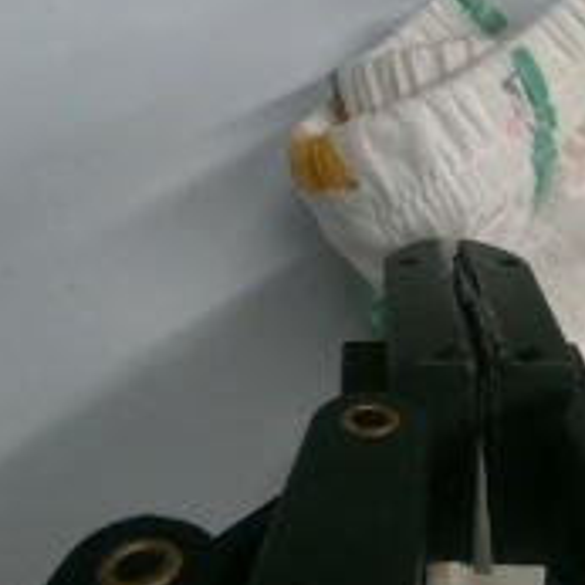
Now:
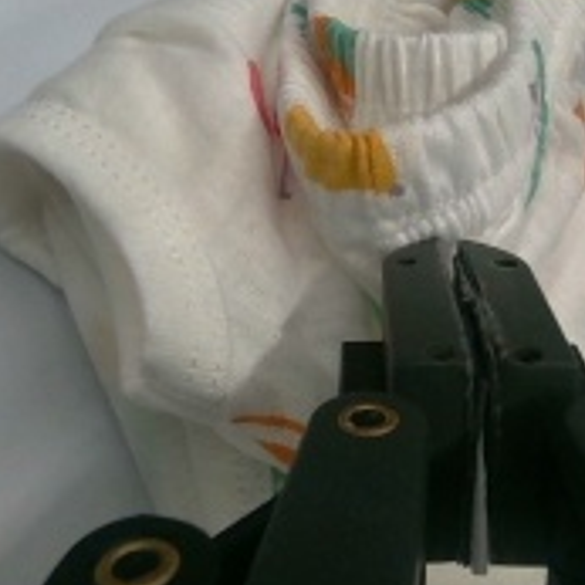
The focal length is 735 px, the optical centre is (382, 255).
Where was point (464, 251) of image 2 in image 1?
on the gripper
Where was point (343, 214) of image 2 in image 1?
moved
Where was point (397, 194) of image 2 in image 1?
moved
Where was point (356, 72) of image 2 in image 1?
moved
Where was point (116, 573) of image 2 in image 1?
on the gripper
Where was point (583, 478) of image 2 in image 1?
on the gripper
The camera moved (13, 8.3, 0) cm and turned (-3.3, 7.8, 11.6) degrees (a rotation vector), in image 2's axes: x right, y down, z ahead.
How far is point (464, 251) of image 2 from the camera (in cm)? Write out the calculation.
Same point in image 1: it moves with the camera, so can't triangulate
Estimated depth ≈ 9.9 cm
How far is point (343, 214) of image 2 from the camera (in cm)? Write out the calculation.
Same point in image 1: it moved, so can't triangulate
Estimated depth ≈ 9.6 cm
